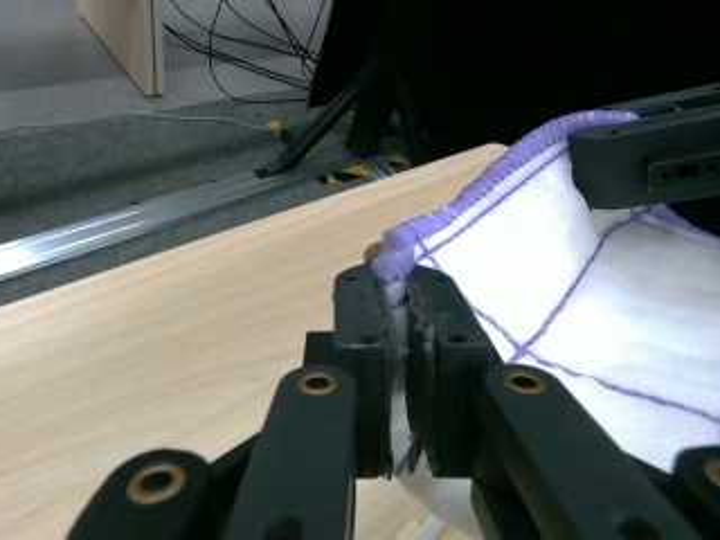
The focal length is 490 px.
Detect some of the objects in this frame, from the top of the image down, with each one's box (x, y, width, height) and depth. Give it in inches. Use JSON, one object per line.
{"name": "black metal stand", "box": [254, 0, 174, 178], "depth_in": 52.3}
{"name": "wooden board", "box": [76, 0, 88, 97], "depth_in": 55.7}

